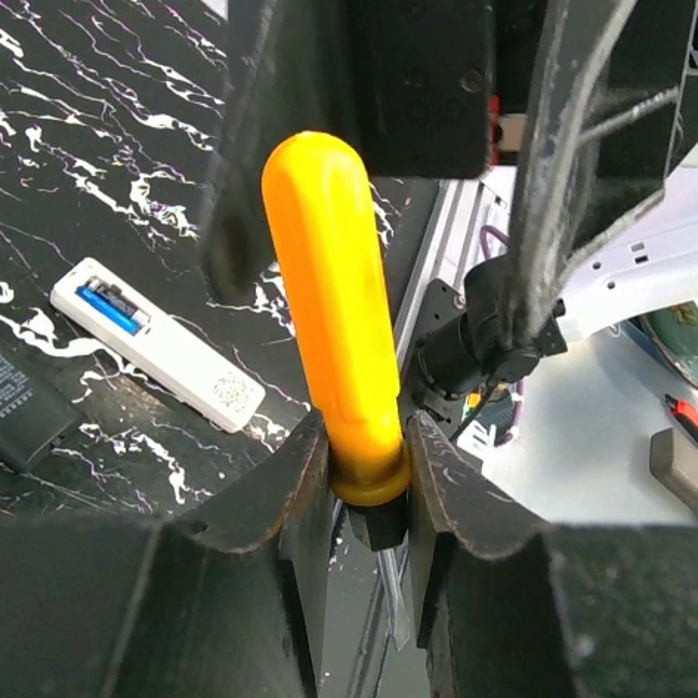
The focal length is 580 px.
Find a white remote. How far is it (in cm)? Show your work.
Position in the image: (89, 295)
Endpoints: (65, 276), (251, 414)
Size in pixels = √((251 - 65)² + (414 - 276)²) = 232 px
True size ≈ 14.8 cm
Depth = focal length · true size / size in pixels = 580 · 14.8 / 232 = 37.0 cm
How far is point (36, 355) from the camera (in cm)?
35.1
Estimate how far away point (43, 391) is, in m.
0.330
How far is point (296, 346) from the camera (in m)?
0.469
